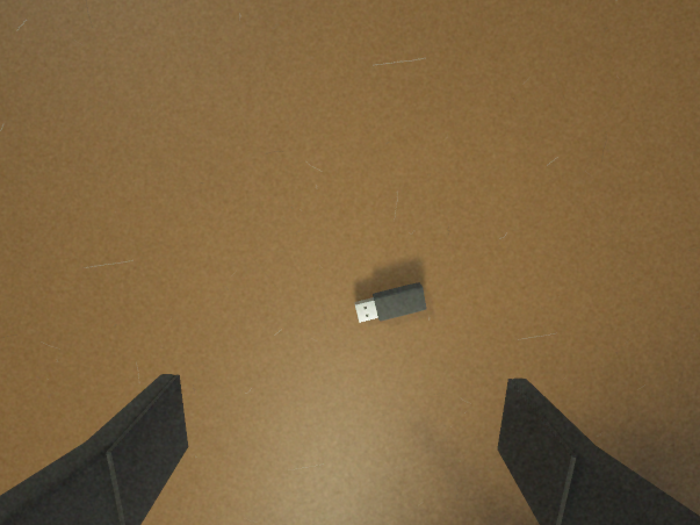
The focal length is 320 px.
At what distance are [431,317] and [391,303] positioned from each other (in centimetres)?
3.3

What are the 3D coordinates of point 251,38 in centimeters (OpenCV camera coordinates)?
(-4.6, -10.5, 15.1)

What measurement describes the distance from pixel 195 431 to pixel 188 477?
43 millimetres

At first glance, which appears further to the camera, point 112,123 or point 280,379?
point 280,379

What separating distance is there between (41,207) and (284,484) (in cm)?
23.5

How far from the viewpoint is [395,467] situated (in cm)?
24.0

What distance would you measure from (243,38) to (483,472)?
0.326 meters

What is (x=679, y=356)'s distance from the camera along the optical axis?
0.227 m

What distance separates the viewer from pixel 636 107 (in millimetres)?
173

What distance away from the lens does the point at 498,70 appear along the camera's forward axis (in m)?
0.163

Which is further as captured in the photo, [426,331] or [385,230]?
[426,331]

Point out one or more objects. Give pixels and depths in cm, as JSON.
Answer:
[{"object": "plug", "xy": [392, 303], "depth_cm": 18.9}]

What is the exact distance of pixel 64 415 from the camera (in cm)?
20.5

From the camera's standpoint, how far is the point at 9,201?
0.165 meters

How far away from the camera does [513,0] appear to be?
0.154m

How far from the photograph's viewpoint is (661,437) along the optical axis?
0.823 feet

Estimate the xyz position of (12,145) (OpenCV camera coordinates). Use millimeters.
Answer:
(-165, -57, 157)

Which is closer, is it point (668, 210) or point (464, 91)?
point (464, 91)
